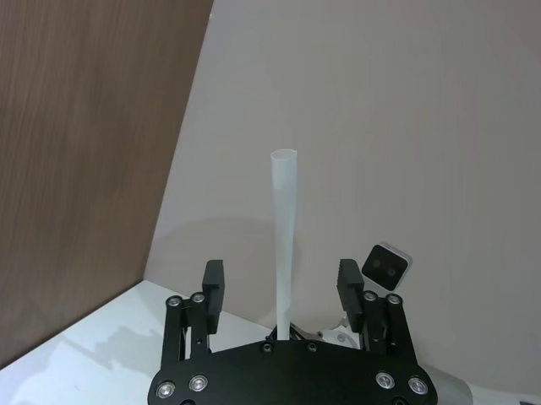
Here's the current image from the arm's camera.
[INFO] the spot at x=145, y=34 depth (from camera): 526 millimeters.
[INFO] camera depth of the spot at x=461, y=254: 679 millimeters.
[INFO] the spot at x=242, y=83 camera depth: 708 millimeters.
[INFO] the spot at x=275, y=72 / the spot at x=117, y=390 distance: 633 millimeters.
[INFO] camera distance the spot at x=275, y=72 minus the spot at x=117, y=390: 211 millimeters.
